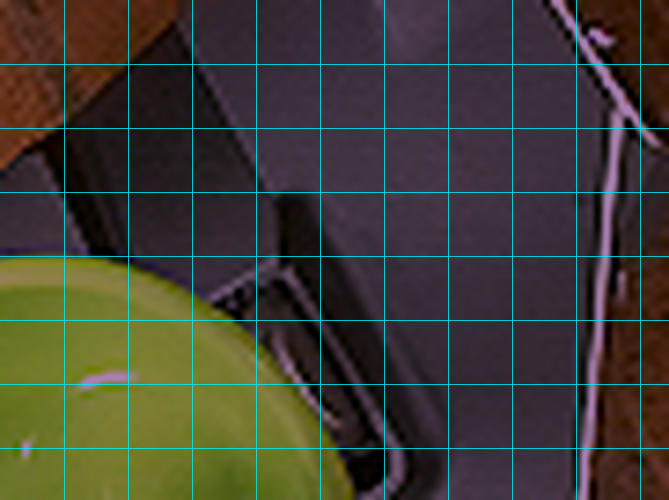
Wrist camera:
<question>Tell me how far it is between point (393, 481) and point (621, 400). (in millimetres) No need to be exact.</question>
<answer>392 millimetres.</answer>
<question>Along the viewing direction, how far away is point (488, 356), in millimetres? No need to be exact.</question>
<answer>449 millimetres.</answer>
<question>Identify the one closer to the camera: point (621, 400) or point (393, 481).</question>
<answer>Point (393, 481).</answer>
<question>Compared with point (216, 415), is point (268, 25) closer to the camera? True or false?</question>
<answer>False.</answer>
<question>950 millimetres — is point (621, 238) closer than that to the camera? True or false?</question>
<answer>True.</answer>
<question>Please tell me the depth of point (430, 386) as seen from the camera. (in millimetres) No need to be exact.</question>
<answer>461 millimetres.</answer>
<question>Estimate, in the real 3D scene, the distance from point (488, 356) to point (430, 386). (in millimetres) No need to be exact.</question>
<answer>44 millimetres.</answer>
